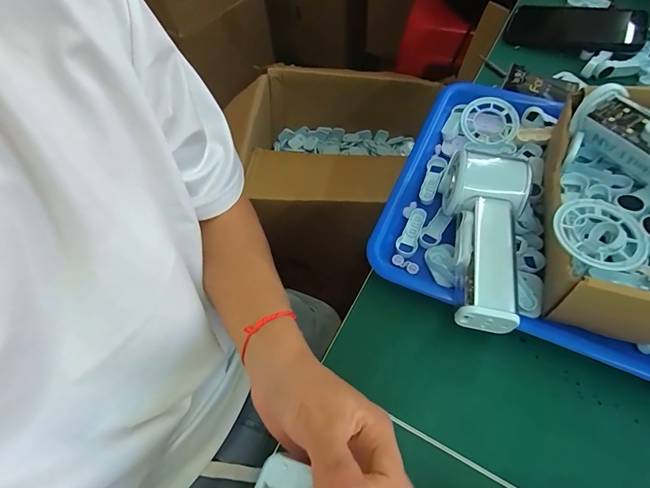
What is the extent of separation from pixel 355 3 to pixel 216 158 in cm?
124.9

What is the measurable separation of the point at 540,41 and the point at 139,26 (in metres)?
0.463

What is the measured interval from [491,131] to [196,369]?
14.43 inches

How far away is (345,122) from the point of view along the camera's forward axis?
0.859 meters

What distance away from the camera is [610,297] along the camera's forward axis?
0.233 meters

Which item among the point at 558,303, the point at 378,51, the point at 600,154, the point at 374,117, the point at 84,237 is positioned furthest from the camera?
the point at 378,51

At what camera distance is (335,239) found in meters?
0.564

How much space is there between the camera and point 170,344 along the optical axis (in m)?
0.252

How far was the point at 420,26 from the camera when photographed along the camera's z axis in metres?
0.877

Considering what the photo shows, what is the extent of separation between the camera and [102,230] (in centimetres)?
20.1

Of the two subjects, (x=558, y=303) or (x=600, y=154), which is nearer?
(x=558, y=303)

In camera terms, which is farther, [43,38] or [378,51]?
[378,51]

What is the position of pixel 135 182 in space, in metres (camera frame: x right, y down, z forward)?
(-0.113, -0.037, 0.220)

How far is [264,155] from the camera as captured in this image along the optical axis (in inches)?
28.12

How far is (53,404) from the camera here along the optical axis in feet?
0.650

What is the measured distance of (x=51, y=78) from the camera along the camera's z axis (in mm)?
173

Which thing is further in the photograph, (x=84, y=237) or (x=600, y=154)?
(x=600, y=154)

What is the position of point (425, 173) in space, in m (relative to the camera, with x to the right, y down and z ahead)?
(0.102, -0.071, 0.374)

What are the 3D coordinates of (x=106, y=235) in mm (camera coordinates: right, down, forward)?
(-120, -4, 204)

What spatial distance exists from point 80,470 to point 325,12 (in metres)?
1.490

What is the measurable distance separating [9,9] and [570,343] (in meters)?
0.368

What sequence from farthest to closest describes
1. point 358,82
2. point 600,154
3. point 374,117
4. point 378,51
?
1. point 378,51
2. point 374,117
3. point 358,82
4. point 600,154

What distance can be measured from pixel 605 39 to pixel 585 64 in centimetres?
3.3
